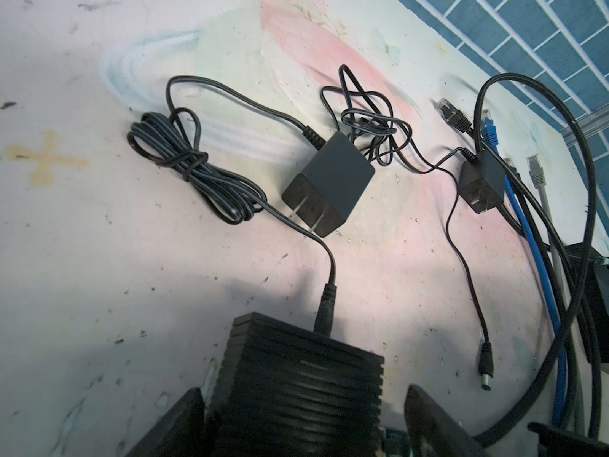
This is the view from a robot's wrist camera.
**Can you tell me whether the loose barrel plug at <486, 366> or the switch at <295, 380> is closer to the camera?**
switch

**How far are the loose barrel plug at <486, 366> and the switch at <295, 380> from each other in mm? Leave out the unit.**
175

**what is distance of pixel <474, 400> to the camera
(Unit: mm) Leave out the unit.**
171

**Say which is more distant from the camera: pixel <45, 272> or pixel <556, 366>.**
pixel <556, 366>

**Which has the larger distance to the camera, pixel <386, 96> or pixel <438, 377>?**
pixel <386, 96>

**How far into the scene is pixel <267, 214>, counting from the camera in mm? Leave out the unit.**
144

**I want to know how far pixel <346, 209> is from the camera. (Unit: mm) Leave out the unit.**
140

